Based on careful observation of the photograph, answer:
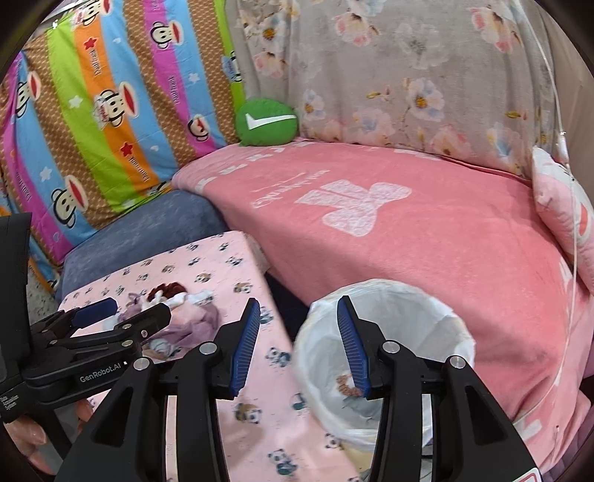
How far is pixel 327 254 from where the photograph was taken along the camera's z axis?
1.428ft

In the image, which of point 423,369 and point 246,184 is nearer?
point 423,369

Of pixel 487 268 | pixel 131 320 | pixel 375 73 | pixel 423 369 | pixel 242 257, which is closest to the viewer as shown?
pixel 423 369

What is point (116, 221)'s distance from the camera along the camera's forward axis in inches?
31.75

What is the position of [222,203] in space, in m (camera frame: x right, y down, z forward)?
(-0.242, -0.148, 0.700)

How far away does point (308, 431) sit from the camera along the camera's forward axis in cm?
20.1

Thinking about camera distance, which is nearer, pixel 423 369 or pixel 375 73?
pixel 423 369

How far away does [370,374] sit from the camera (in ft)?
0.23

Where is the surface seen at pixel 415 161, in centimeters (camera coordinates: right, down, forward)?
(42.0, -31.7, 70.4)

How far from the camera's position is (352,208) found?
492 mm

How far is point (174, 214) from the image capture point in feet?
2.46

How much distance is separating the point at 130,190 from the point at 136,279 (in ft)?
2.04

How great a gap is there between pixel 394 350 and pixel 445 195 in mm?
568

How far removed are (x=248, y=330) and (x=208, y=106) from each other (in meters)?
1.22

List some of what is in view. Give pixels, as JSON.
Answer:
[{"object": "bin", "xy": [386, 325]}]

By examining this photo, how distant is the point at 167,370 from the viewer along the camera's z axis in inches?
2.76

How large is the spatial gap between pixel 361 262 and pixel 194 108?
1066mm

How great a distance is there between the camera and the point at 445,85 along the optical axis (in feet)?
1.70
